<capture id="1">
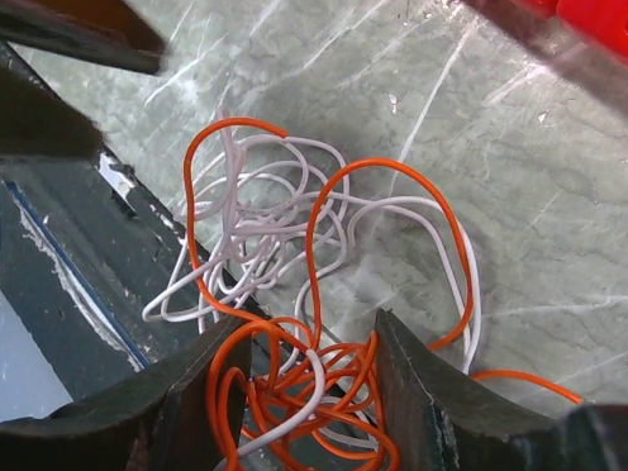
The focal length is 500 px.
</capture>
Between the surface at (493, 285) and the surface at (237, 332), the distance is 74 millimeters.
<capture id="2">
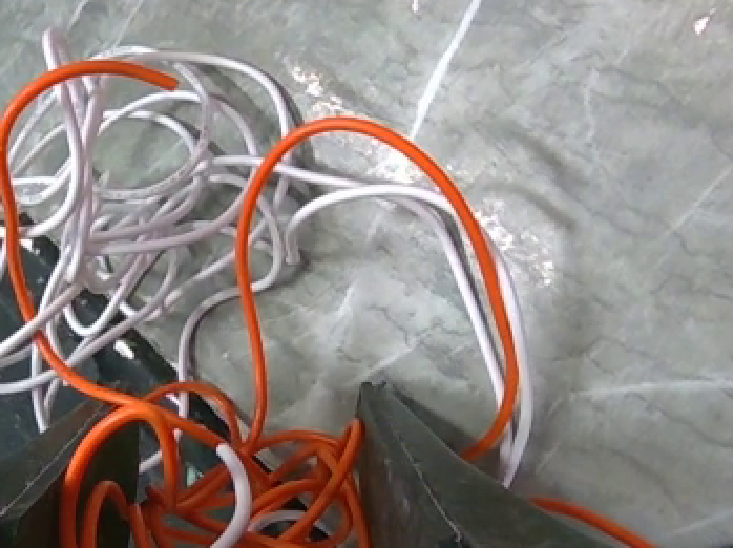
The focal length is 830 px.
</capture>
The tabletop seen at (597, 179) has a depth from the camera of 132 millimeters.
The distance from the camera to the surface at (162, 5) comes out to 167 millimeters.
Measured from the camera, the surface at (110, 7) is 174 millimeters away.
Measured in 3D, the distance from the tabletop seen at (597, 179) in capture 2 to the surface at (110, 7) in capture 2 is 108 millimeters.
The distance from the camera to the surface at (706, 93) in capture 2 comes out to 124 millimeters.
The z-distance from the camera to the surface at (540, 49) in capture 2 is 134 millimeters.
